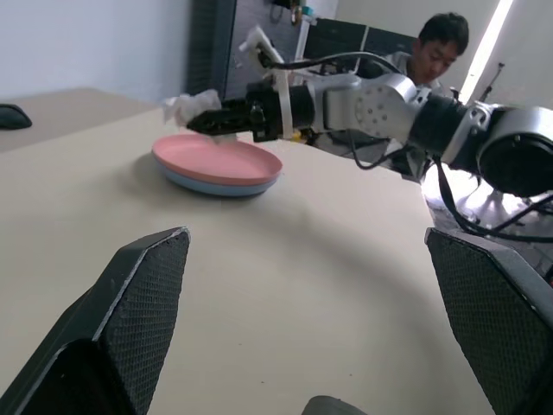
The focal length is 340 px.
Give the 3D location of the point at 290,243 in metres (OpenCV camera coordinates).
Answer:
(0.015, 0.040, 0.390)

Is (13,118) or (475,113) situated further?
(13,118)

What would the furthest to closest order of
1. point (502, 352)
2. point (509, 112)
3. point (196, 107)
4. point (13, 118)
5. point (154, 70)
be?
point (154, 70), point (13, 118), point (196, 107), point (509, 112), point (502, 352)

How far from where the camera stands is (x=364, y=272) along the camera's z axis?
1.217 ft

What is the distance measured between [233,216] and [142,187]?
128 millimetres

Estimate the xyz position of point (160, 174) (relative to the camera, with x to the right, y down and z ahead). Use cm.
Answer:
(-16.5, -4.8, 47.7)

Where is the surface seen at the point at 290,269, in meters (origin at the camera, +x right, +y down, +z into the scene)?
(0.014, 0.063, 0.350)

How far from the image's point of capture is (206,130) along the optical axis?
397 mm

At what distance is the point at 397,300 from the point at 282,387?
163 mm

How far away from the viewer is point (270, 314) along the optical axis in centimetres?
28.9

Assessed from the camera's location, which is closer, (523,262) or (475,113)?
(523,262)

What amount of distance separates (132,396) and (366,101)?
1.179 feet

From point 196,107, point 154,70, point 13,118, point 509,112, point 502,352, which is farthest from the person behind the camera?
point 154,70

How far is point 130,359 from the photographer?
0.064 m

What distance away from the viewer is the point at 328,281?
1.134 ft

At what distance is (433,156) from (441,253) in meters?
0.300

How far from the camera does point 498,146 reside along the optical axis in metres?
0.302

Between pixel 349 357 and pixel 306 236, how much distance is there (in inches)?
6.59

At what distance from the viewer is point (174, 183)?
0.458m

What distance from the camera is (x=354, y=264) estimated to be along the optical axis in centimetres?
37.9

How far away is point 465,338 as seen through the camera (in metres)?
0.080

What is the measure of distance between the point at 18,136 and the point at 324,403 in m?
0.566

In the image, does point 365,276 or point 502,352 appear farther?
point 365,276
